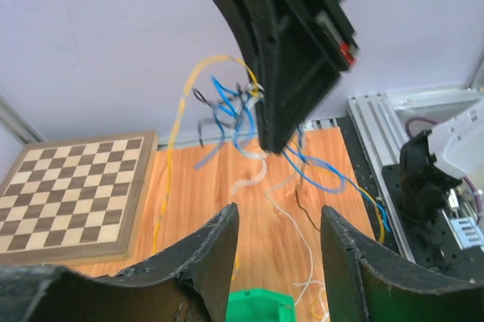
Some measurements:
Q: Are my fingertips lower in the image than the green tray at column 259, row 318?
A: No.
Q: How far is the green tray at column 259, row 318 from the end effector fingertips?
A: 34.4cm.
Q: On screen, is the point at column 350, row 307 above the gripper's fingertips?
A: No.
